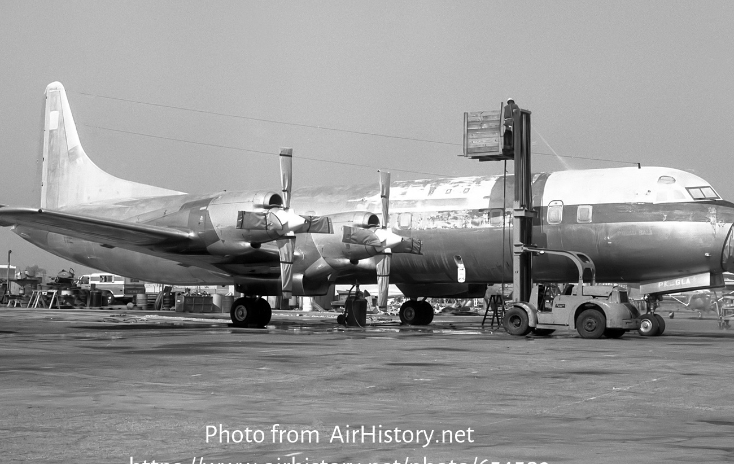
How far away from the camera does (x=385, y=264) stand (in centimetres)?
2572

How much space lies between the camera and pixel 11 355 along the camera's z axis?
12875mm

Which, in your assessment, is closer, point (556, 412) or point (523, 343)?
point (556, 412)

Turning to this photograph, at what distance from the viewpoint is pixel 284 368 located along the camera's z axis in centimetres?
1191

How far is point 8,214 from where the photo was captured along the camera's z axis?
71.6 feet

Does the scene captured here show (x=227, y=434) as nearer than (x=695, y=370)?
Yes

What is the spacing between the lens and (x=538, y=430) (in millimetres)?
7041

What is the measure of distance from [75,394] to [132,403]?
90cm

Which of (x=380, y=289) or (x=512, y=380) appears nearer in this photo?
(x=512, y=380)

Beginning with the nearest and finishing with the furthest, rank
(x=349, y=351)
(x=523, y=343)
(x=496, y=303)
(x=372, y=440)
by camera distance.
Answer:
(x=372, y=440) < (x=349, y=351) < (x=523, y=343) < (x=496, y=303)

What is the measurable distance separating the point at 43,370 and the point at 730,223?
1778 centimetres

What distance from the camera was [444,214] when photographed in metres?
26.1

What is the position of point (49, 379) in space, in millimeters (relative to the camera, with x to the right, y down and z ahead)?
(-3661, 1703, 9891)

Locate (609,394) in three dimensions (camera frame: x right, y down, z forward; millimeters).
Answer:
(2668, 1786, 9651)

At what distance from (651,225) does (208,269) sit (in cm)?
1299

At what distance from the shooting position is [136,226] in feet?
76.8

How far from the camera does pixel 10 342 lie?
15.9m

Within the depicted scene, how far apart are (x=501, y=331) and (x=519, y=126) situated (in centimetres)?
600

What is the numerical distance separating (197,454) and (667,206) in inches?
771

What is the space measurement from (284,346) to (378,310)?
3720cm

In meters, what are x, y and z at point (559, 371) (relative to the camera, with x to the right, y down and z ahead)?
(2.66, 1.93, 12.06)

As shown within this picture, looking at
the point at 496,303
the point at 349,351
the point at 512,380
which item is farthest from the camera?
the point at 496,303

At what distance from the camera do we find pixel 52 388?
9.10m
